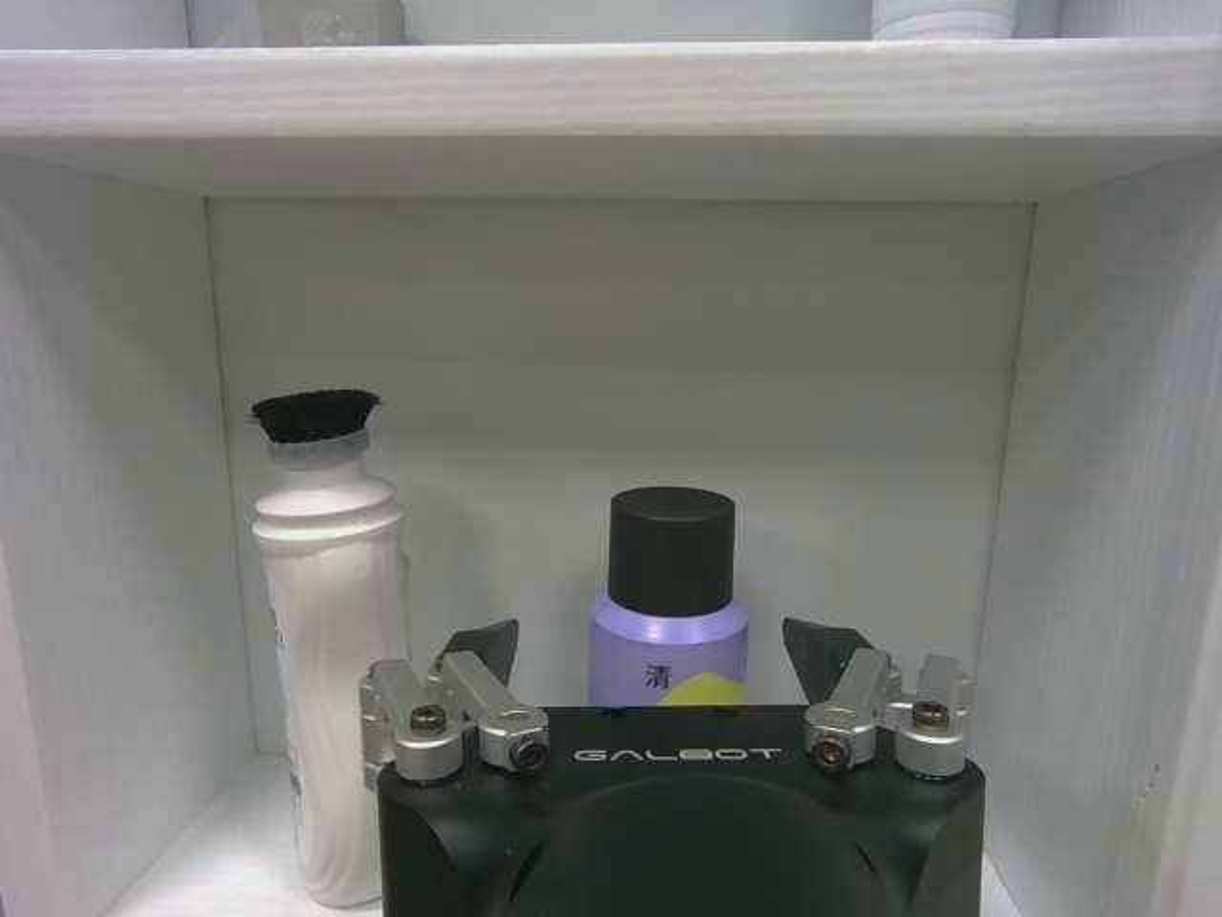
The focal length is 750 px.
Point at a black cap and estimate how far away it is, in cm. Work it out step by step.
Location: (671, 554)
Opposite edges: (610, 552), (732, 552)
Span in the image = 732 − 610 = 122 px
Physical span ≈ 3.2 cm
Depth = focal length × physical span ÷ span in the image = 750 × 3.2 ÷ 122 = 19.7 cm
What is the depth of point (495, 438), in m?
0.253
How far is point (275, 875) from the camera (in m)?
0.226
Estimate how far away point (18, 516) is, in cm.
17.9
